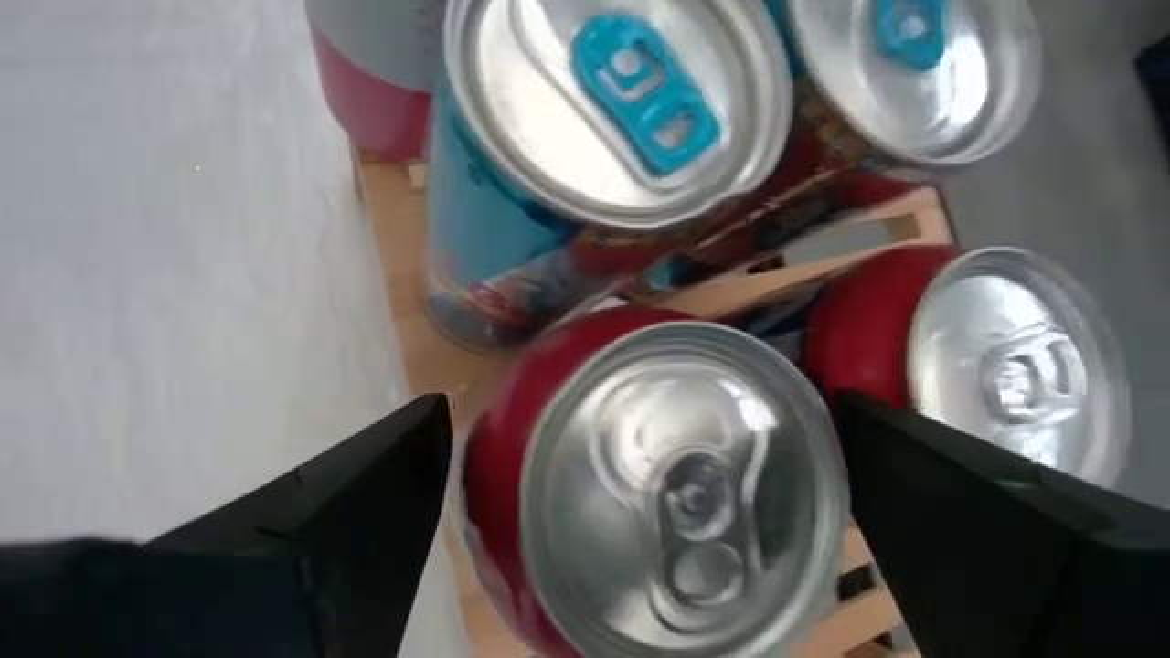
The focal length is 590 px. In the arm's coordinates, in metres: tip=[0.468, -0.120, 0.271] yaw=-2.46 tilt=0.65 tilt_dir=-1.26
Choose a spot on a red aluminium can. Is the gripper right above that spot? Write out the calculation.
Red aluminium can: at (668, 485)
Going straight down, the gripper lands at: (641, 428)
Error right in the image ≈ -0.004 m
Error up in the image ≈ -0.010 m
Image right, in the arm's axes = (cos(yaw), sin(yaw)) = (cos(-2.46), sin(-2.46)) = (-0.777, -0.630)
Image up, in the arm's axes = (-sin(yaw), cos(yaw)) = (0.630, -0.777)
Move = error right × image right + error up × image up = -0.004 × (-0.777, -0.630) + (-0.010) × (0.630, -0.777) = (-0.003, 0.010) m
Target = tip + move = (0.468, -0.120) + (-0.003, 0.010) = (0.465, -0.110) m
Distance to move = √((-0.003)² + 0.010²) = 0.010 m
Lined up (within 0.02 m)? 0.010 < 0.02, so yes
